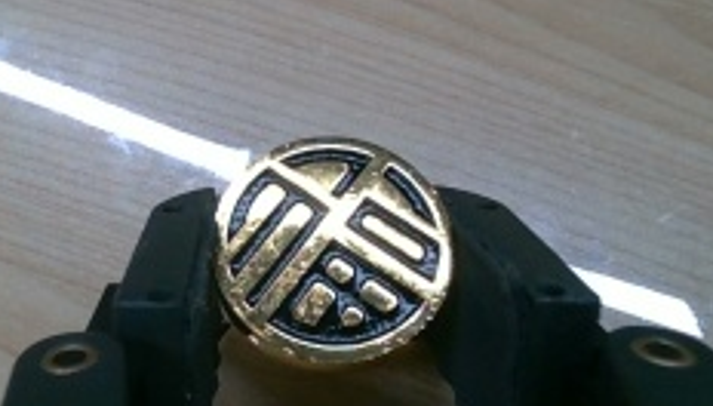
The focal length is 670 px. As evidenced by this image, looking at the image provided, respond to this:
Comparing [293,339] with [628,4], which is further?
[628,4]

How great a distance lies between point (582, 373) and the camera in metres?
0.07

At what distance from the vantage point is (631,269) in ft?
0.41

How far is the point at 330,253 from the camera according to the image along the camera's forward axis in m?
0.09

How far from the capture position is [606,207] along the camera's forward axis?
0.13 metres

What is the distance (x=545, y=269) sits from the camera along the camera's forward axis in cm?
7.8

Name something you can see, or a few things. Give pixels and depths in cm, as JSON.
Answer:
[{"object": "round gold-and-black knob", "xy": [330, 250], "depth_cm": 8.8}]

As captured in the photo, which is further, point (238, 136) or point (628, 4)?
point (628, 4)

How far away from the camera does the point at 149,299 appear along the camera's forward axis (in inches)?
2.74

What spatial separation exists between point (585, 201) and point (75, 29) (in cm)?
10.9

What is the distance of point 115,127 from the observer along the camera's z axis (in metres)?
0.13

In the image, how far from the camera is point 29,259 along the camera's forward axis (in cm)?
11.5

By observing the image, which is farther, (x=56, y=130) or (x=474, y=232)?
(x=56, y=130)

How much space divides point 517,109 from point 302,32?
4.6 cm

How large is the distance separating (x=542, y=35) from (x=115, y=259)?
0.321 ft

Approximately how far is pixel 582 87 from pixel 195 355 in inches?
4.01

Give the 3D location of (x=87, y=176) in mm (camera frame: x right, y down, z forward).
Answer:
(-52, -5, 122)

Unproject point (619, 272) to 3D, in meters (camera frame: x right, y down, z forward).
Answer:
(0.046, 0.012, 0.125)
